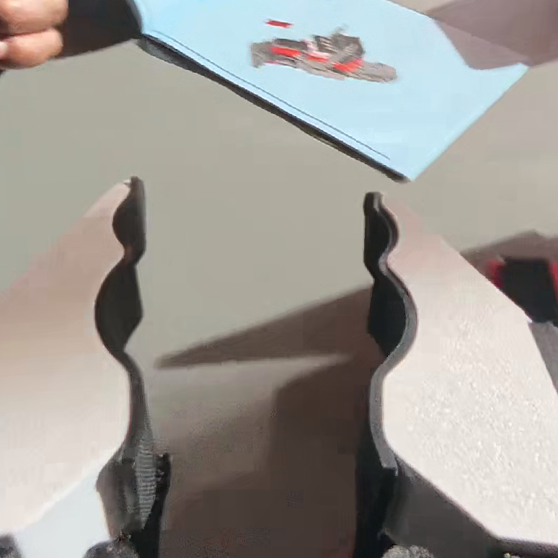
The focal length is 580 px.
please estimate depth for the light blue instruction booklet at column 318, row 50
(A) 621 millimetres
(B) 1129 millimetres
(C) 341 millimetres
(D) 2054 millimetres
(C)
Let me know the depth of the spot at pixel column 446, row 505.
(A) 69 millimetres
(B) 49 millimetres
(A)
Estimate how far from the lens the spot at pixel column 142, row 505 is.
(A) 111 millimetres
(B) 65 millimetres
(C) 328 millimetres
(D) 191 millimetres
(D)
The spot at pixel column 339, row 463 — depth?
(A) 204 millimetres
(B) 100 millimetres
(A)
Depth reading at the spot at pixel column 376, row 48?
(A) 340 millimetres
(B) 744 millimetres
(A)
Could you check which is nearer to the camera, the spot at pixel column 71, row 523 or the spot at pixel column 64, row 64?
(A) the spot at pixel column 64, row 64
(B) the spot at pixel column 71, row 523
(B)
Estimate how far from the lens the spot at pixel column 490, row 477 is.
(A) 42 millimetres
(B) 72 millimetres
(B)
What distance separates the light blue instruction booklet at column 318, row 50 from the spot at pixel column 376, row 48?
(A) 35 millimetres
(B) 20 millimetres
(A)
